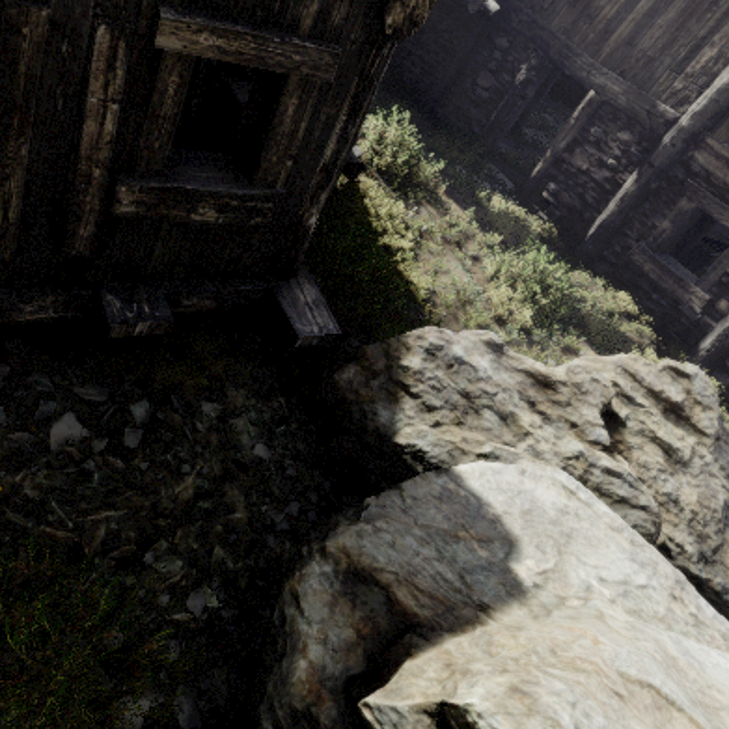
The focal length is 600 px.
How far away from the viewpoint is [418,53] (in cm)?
1314

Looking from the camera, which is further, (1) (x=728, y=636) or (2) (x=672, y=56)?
(2) (x=672, y=56)

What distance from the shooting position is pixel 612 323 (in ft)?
30.8

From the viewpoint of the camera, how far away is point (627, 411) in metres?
5.49

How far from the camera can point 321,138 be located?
4.37m

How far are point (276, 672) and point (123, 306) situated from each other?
257 centimetres

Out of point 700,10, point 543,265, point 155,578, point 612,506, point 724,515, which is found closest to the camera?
point 155,578

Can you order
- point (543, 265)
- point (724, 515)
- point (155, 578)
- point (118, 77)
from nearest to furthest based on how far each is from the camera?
point (118, 77)
point (155, 578)
point (724, 515)
point (543, 265)

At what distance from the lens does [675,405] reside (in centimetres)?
569

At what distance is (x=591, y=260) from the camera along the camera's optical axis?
10655 mm

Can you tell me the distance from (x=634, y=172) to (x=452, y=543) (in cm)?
850

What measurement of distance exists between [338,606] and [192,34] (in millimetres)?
3225

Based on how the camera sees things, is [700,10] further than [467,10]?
No

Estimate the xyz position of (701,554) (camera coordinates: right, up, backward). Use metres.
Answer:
(2.59, -1.42, -5.26)

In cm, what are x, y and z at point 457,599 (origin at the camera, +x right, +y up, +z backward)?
(46, -120, -341)

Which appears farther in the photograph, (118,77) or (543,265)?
(543,265)

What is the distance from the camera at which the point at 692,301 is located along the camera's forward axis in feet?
31.4

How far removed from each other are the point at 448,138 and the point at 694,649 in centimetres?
971

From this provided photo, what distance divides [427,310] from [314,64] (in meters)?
3.98

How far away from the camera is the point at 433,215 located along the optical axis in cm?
932

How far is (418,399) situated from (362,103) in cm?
236

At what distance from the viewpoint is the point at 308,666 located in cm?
301

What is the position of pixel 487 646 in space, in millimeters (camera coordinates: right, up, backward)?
(533, -1244, -2997)
